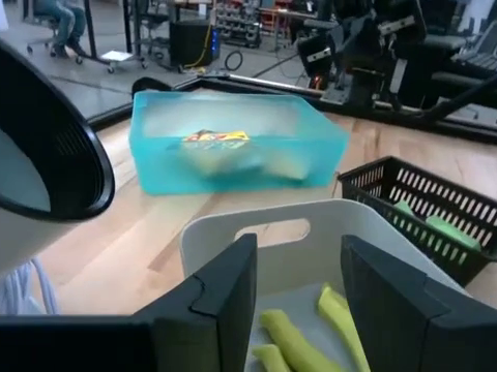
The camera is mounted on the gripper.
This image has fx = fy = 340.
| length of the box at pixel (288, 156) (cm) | 26.9 |
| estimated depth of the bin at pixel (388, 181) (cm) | 46.0 |
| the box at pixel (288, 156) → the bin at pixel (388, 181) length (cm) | 14.5 |
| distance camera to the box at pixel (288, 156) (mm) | 436 |
